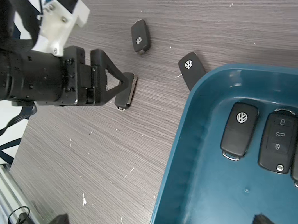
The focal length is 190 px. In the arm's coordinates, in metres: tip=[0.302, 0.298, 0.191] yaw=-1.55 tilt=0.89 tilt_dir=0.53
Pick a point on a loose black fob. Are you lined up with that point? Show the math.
Loose black fob: pixel (192, 68)
Where the gripper would land if lowered straight down: (238, 195)
Gap right in the image ≈ -0.051 m
Gap up in the image ≈ 0.171 m
Image right, in the arm's axes = (cos(yaw), sin(yaw)) = (cos(-1.55), sin(-1.55)) = (0.021, -1.000)
Image up, in the arm's axes = (-sin(yaw), cos(yaw)) = (1.000, 0.021)
Move = gap right · image right + gap up · image up = -0.051 · (0.021, -1.000) + 0.171 · (1.000, 0.021) = (0.170, 0.055) m
New position = tip + move = (0.302, 0.298) + (0.170, 0.055) = (0.472, 0.353) m
Length of the move = √(0.170² + 0.055²) = 0.179 m
Lined up (within 0.02 m)? 0.179 ≥ 0.02, so no
